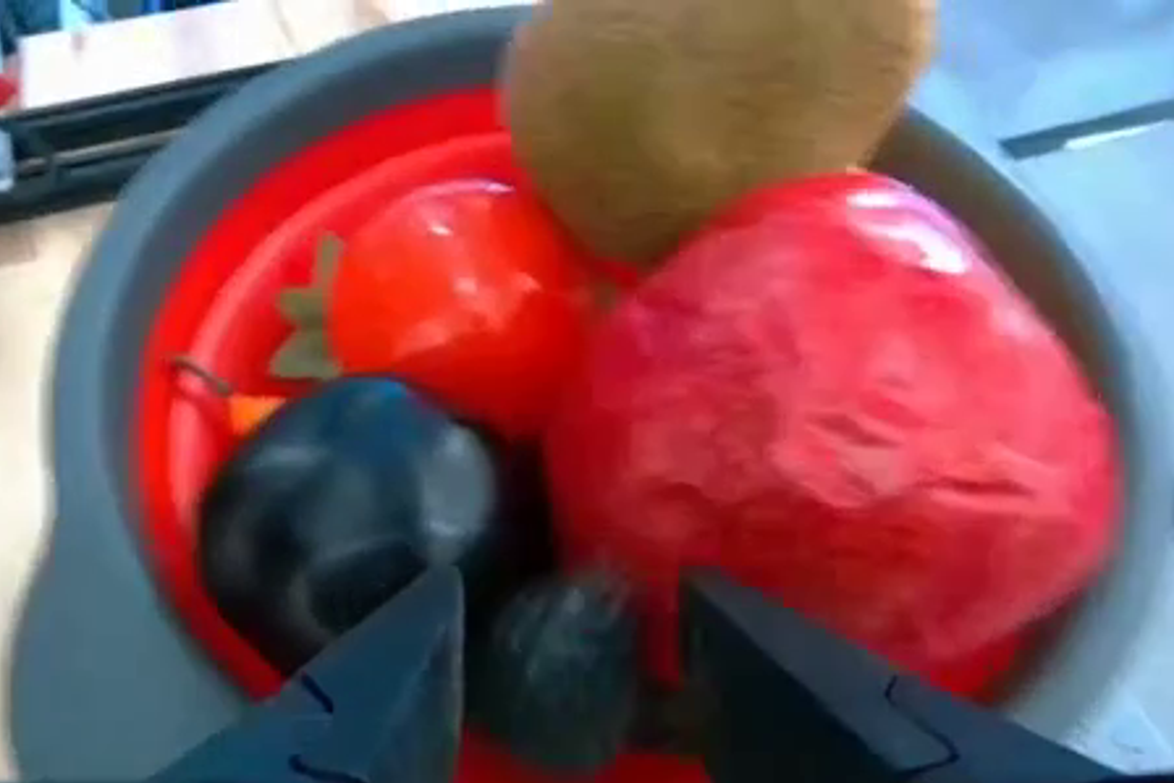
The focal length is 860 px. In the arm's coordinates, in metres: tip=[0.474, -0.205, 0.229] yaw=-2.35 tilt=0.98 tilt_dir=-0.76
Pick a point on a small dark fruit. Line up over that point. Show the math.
Small dark fruit: at (562, 666)
Going straight down, the gripper lands at: (586, 627)
Gap right in the picture ≈ -0.002 m
Gap up in the picture ≈ -0.005 m
Picture right, in the arm's axes = (cos(yaw), sin(yaw)) = (cos(-2.35), sin(-2.35)) = (-0.703, -0.711)
Picture up, in the arm's axes = (-sin(yaw), cos(yaw)) = (0.711, -0.703)
Move = gap right · picture right + gap up · picture up = -0.002 · (-0.703, -0.711) + (-0.005) · (0.711, -0.703) = (-0.002, 0.005) m
New position = tip + move = (0.474, -0.205) + (-0.002, 0.005) = (0.472, -0.200) m
Distance to move = √((-0.002)² + 0.005²) = 0.005 m
Already lined up (within 0.02 m)? 0.005 < 0.02, so yes
